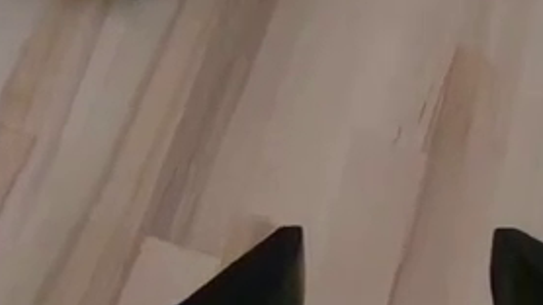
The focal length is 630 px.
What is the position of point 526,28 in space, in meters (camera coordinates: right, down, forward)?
(0.161, -0.079, 0.383)

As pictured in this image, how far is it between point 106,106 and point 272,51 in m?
0.096

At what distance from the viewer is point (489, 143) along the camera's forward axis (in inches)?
14.38

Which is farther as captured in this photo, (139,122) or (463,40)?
(463,40)

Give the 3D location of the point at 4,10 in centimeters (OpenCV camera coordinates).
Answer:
(-14.3, -7.7, 36.2)

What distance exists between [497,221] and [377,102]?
9.8cm

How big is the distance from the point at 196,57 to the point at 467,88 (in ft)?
0.528

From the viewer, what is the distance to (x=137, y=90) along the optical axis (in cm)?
35.7

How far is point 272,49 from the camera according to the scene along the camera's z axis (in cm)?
36.8

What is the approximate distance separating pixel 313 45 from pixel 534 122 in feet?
0.466

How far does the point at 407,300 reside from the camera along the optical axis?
13.49 inches

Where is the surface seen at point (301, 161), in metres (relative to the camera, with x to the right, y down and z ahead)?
(0.018, 0.005, 0.355)

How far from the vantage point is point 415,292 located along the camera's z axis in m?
0.343

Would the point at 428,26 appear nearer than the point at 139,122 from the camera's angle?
No

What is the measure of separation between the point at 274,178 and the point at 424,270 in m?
0.098

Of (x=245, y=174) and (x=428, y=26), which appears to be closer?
(x=245, y=174)

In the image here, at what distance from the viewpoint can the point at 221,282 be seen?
84 mm

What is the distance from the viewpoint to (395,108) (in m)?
0.366

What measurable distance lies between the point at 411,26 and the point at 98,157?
0.195m

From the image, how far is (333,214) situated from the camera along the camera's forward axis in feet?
1.148

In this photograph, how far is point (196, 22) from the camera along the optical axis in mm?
368
